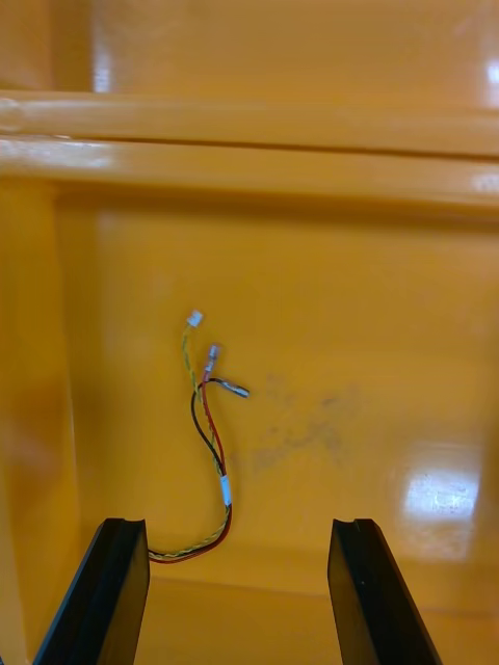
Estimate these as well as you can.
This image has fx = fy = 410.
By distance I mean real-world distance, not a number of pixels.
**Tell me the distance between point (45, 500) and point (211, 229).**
18.8 centimeters

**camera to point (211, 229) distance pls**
22.3 centimeters

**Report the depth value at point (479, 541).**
27.1 centimeters

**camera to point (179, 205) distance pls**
22.1 centimeters

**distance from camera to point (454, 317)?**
22.9 centimeters

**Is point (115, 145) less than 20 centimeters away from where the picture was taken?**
Yes

